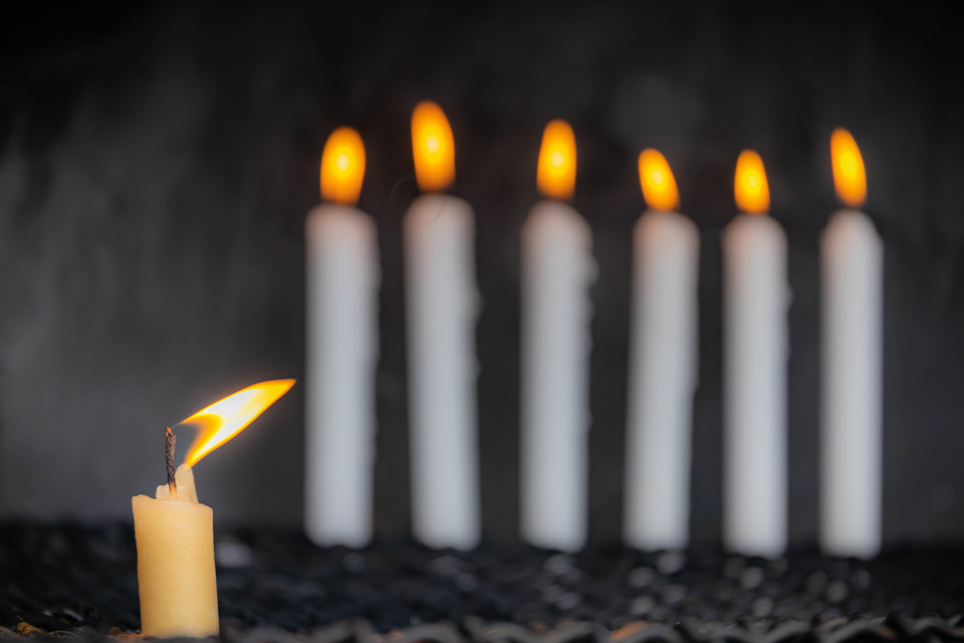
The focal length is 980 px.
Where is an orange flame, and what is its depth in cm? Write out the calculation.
Location: (232, 415)
Opposite edges: (187, 458), (293, 380)
Size in pixels = √((293 − 187)² + (458 − 380)²) = 132 px
Physical size ≈ 2.2 cm
Depth = focal length × physical size / size in pixels = 980 × 2.2 / 132 = 16.3 cm
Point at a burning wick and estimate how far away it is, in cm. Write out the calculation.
Location: (170, 460)
Opposite edges: (168, 426), (173, 499)
Size in pixels = √((173 − 168)² + (499 − 426)²) = 73 px
Physical size ≈ 1.2 cm
Depth = focal length × physical size / size in pixels = 980 × 1.2 / 73 = 16.1 cm
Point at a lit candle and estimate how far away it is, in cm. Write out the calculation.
Location: (442, 344)
Opposite edges: (433, 102), (448, 546)
Size in pixels = √((448 − 433)² + (546 − 102)²) = 444 px
Physical size ≈ 14.3 cm
Depth = focal length × physical size / size in pixels = 980 × 14.3 / 444 = 31.6 cm
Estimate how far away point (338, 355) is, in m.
0.314
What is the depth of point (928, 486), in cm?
34.9
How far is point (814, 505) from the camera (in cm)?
34.9
